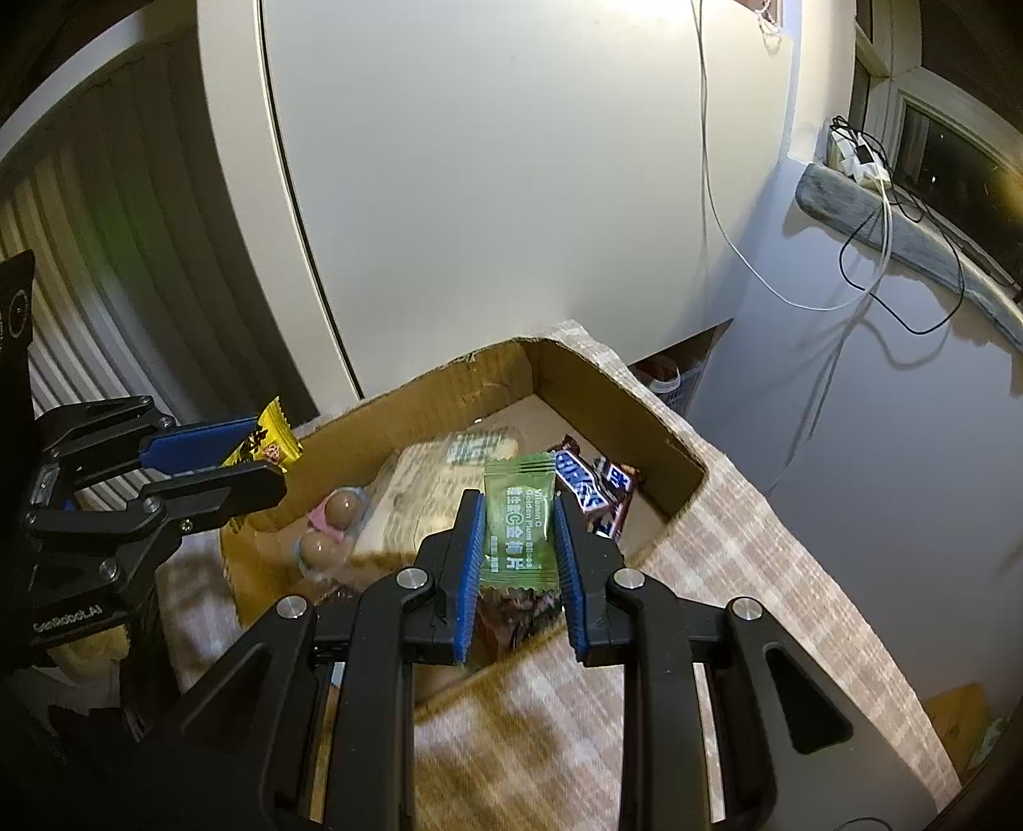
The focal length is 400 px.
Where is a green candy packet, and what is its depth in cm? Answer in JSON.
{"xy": [520, 558], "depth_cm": 12.2}
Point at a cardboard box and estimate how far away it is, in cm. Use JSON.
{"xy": [559, 394], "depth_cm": 30.2}
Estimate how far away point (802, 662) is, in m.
0.046
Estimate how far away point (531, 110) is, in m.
0.243
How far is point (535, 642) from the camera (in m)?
0.146
